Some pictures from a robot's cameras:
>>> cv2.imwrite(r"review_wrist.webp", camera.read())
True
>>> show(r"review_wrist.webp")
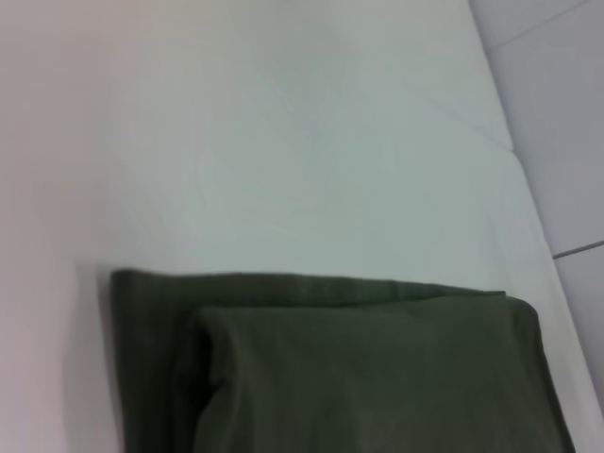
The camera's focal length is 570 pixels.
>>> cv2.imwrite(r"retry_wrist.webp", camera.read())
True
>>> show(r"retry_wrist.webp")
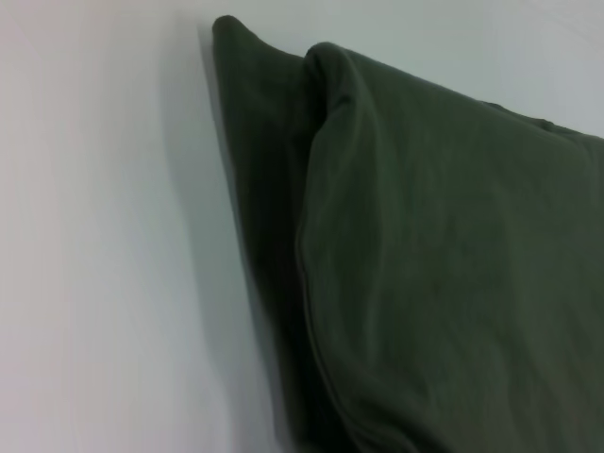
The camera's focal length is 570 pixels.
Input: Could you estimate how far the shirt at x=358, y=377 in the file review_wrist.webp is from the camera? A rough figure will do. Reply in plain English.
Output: The shirt at x=358, y=377 in the file review_wrist.webp has a depth from the camera of 35 cm.
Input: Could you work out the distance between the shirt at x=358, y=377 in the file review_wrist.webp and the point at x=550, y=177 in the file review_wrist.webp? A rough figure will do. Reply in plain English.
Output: The estimated distance from the point at x=550, y=177 in the file review_wrist.webp to the shirt at x=358, y=377 in the file review_wrist.webp is 69 cm.
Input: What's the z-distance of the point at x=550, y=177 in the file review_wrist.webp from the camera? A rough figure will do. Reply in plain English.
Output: The point at x=550, y=177 in the file review_wrist.webp has a depth from the camera of 92 cm.
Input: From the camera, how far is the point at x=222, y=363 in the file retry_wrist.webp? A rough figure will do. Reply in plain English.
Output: The distance between the lens and the point at x=222, y=363 in the file retry_wrist.webp is 19 cm.
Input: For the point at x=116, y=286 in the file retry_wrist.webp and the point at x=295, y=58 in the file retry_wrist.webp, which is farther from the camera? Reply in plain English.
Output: Seen from the camera, of the point at x=116, y=286 in the file retry_wrist.webp and the point at x=295, y=58 in the file retry_wrist.webp the further one is the point at x=295, y=58 in the file retry_wrist.webp.
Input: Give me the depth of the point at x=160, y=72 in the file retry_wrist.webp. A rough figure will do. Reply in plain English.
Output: Relative to the camera, the point at x=160, y=72 in the file retry_wrist.webp sits at a depth of 22 cm.
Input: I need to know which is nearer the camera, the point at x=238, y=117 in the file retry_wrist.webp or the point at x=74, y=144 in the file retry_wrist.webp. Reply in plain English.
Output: For the point at x=238, y=117 in the file retry_wrist.webp versus the point at x=74, y=144 in the file retry_wrist.webp, closer to the camera is the point at x=74, y=144 in the file retry_wrist.webp.
